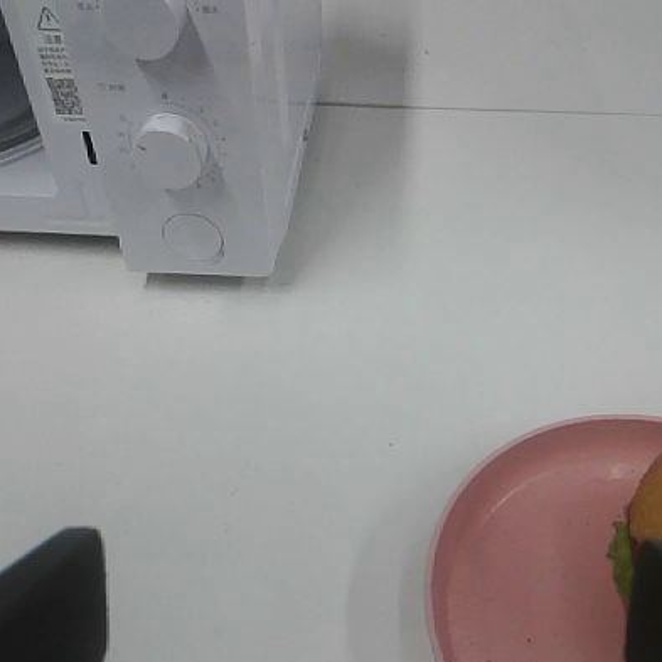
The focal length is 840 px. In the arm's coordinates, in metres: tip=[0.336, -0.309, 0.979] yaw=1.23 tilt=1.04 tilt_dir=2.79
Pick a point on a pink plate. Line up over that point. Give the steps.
Pink plate: pixel (528, 592)
Going straight down, the gripper lands: below the picture
Error right in the picture: about 0.078 m
Error up in the picture: about 0.109 m
Picture right, in the arm's axes = (cos(yaw), sin(yaw)) = (cos(1.23), sin(1.23)) = (0.334, 0.942)
Picture up, in the arm's axes = (-sin(yaw), cos(yaw)) = (-0.942, 0.334)
Move = error right * picture right + error up * picture up = 0.078 * (0.334, 0.942) + 0.109 * (-0.942, 0.334) = (-0.077, 0.110) m
Target = tip + move = (0.336, -0.309) + (-0.077, 0.110) = (0.259, -0.199) m
Distance to move = sqrt((-0.077)^2 + 0.110^2) = 0.134 m
Lined up already (within 0.02 m)? 0.134 >= 0.02, so no
